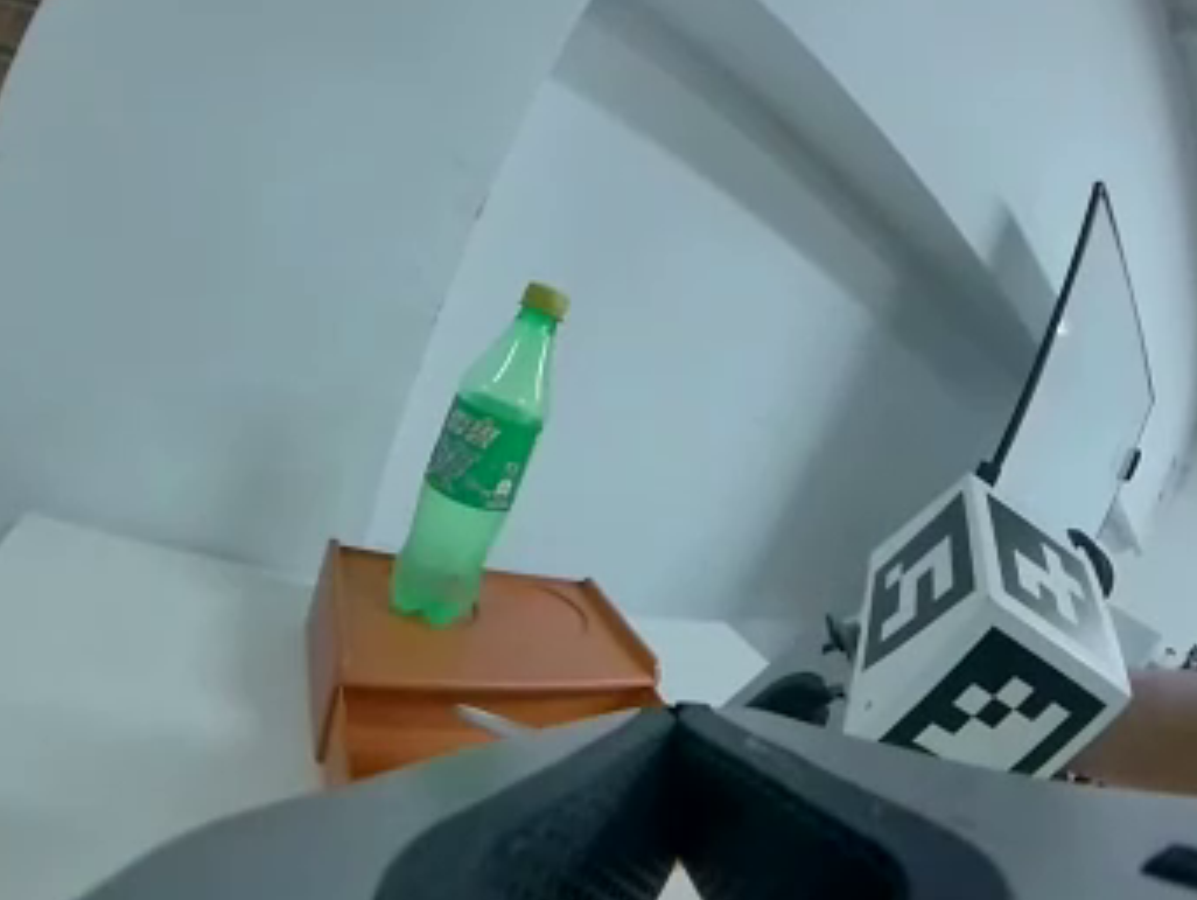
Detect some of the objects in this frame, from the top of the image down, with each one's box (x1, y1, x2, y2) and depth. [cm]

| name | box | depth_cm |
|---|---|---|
| green plastic bottle | [392, 284, 567, 627] | 30.9 |
| white marker cube | [844, 476, 1130, 774] | 12.0 |
| brown box | [308, 543, 665, 788] | 27.0 |

